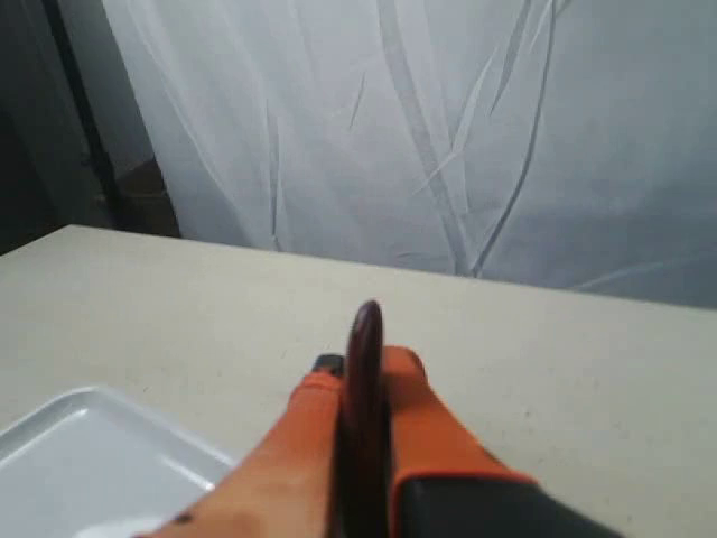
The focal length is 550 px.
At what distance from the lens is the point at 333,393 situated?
96 mm

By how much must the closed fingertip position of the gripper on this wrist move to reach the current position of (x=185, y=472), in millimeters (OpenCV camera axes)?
(-97, 93, 190)

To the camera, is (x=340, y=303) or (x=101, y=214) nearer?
(x=340, y=303)

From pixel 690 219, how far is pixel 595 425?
25.2 centimetres

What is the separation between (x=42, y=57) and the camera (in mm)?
1283

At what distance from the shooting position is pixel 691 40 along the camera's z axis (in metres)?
0.40

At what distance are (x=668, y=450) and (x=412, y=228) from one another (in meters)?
0.39

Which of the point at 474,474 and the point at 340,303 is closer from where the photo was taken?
the point at 474,474

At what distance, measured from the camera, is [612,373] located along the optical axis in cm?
32.5

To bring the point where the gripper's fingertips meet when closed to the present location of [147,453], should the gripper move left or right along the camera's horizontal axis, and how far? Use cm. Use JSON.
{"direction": "left", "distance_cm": 12.6}

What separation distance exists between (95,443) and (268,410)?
0.357 ft

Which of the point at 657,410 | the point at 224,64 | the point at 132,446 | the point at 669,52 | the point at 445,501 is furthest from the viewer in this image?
the point at 224,64

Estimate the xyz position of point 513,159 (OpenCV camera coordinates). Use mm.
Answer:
(148, -81, 523)

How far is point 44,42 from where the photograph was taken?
4.105 feet

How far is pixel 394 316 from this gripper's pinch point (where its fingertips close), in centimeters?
30.5

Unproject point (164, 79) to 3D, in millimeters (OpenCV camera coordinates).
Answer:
(-248, -214, 715)

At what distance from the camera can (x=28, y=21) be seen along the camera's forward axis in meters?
1.25

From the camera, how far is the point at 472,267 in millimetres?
609

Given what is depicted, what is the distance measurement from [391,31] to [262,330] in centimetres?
30.7

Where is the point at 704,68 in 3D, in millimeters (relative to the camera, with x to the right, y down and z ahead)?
(254, -129, 407)

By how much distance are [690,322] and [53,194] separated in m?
1.61

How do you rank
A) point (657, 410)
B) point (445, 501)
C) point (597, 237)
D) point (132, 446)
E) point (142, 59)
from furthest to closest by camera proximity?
point (142, 59) > point (597, 237) > point (132, 446) > point (657, 410) > point (445, 501)

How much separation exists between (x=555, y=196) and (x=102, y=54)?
0.66 metres

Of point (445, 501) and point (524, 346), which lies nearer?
point (445, 501)

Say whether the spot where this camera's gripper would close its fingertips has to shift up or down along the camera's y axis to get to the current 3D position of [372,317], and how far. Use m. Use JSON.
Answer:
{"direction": "up", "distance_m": 0.022}

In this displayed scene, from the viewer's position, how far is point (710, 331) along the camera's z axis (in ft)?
1.13

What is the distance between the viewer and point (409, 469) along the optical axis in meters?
0.07
